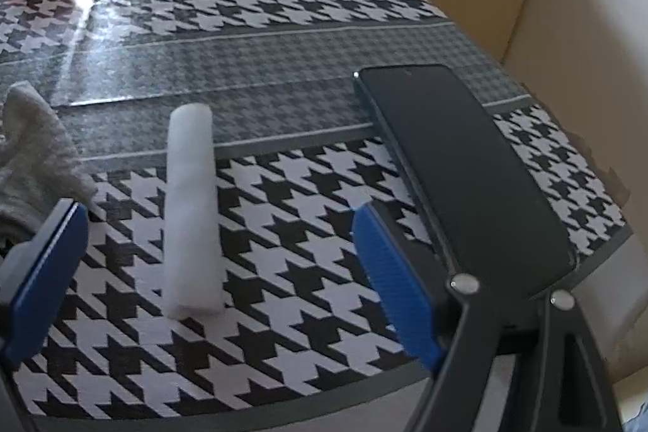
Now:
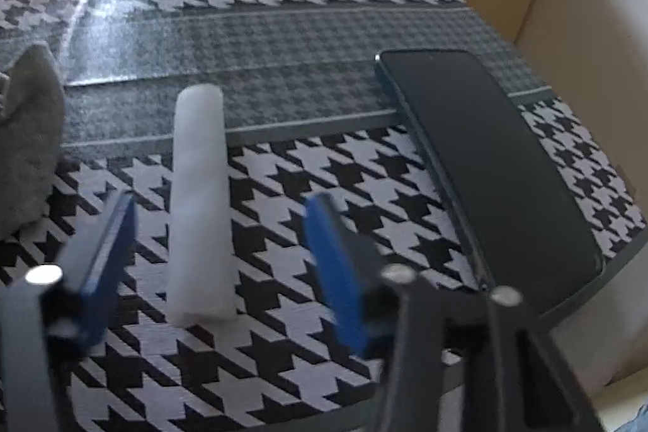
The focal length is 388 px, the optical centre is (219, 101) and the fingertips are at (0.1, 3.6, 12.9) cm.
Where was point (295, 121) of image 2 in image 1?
[278, 135]
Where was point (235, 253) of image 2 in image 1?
[223, 254]
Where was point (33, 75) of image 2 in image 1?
[23, 106]
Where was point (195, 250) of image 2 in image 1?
[186, 252]
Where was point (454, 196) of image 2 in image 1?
[426, 200]
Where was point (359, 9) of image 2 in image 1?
[343, 29]
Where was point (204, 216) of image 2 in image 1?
[194, 222]
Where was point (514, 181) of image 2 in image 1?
[486, 186]
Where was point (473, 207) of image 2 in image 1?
[443, 210]
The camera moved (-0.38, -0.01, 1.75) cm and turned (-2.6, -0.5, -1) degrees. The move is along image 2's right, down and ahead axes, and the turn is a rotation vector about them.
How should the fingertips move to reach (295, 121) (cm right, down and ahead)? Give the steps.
In image 1: (278, 135)
Lens distortion: small
With the camera's turn undone = (278, 135) rotated by (2.6, 0.5, 1) degrees = (281, 118)
Parallax in x = 281 - 295 = -14 px
Pixels from centre = 281 - 219 = 62 px
Depth = (focal length * move right - pixels from centre * move ahead) / parallax = (388 * (-0.38) - 62 * 1.75) / (-14) = (-147.44 - 108.5) / (-14) = -255.94 / (-14) = 18.3 cm
Right of the camera = (x - centre x) * depth / focal length = (295 - 219) * 18.3 / 388 = 3.6 cm
Down from the camera = (y - centre y) * depth / focal length = (121 - 101) * 18.3 / 388 = 0.9 cm
Offset = (right, down, depth) - fingertips = (3.6, 0.9, 18.3) - (0.1, 3.6, 12.9) = (3.5, -2.7, 5.4) cm
Between the fingers? no
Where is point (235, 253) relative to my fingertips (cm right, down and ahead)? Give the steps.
In image 1: (223, 254)
Lens distortion: small
With the camera's turn undone = (223, 254) rotated by (2.6, 0.5, 1) degrees = (224, 234)
Parallax in y = 234 - 253 = -19 px
Pixels from centre = 234 - 101 = 133 px
Depth = (focal length * move down - pixels from centre * move ahead) / parallax = (388 * (-0.01) - 133 * 1.75) / (-19) = (-3.88 - 232.75) / (-19) = -236.63 / (-19) = 12.5 cm
Right of the camera: about 0.6 cm
Down from the camera: about 5.2 cm
Offset = (right, down, depth) - fingertips = (0.6, 5.2, 12.5) - (0.1, 3.6, 12.9) = (0.5, 1.6, -0.4) cm
Between the fingers? maybe
